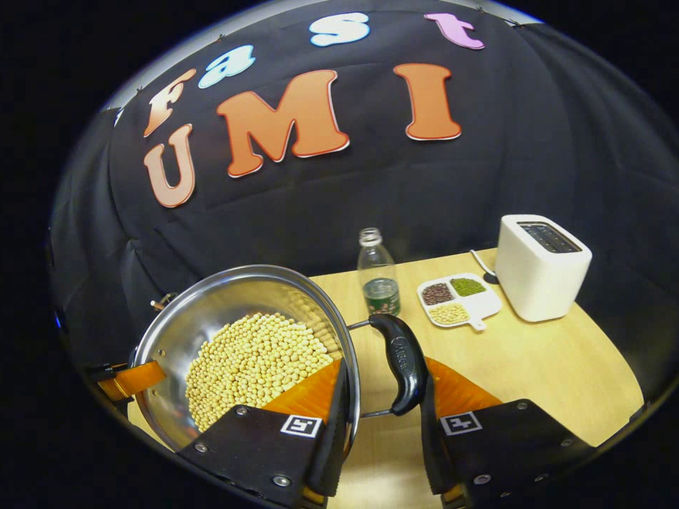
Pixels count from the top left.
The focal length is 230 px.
Query: Depth reading at the white toaster @ (542, 265) in meters?
Result: Roughly 0.243 m from the viewpoint.
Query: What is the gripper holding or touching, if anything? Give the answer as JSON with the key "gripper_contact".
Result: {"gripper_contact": "the black handle of a metal pot"}
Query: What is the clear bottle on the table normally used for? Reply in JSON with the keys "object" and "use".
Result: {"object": "clear bottle", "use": "holding liquids such as drinks"}
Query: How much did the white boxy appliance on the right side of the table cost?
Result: Can't tell from the photo.
